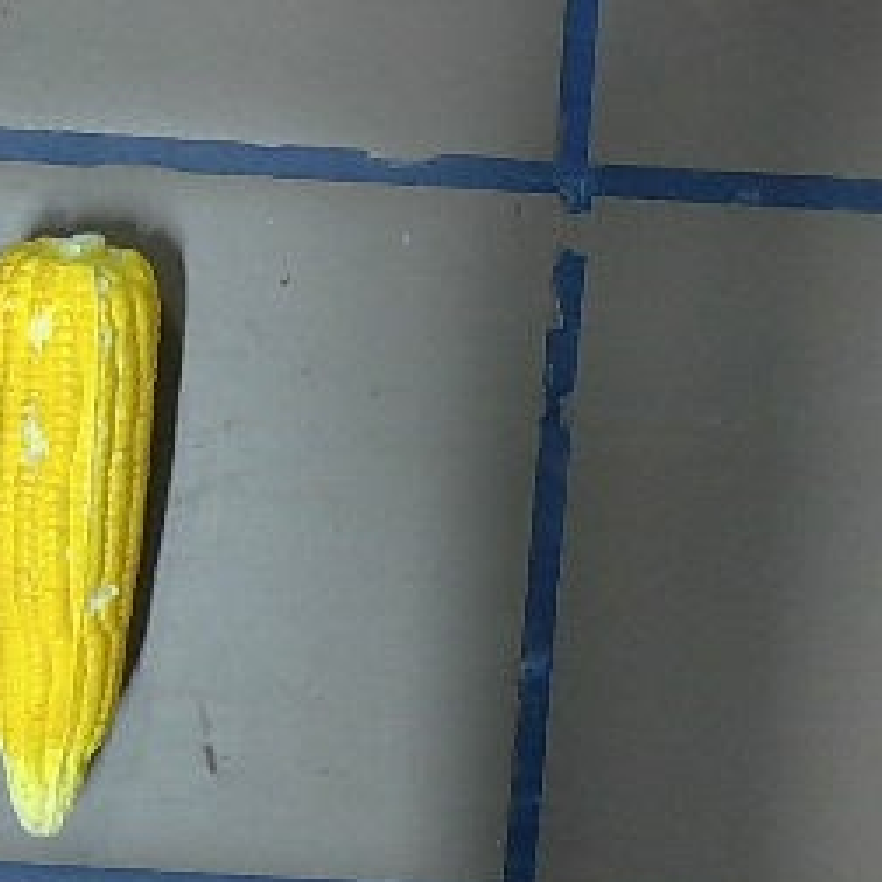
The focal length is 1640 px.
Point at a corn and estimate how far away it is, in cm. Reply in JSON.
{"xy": [68, 327], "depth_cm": 44.0}
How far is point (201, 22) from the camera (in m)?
0.476
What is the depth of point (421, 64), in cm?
47.7
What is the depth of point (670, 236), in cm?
48.4
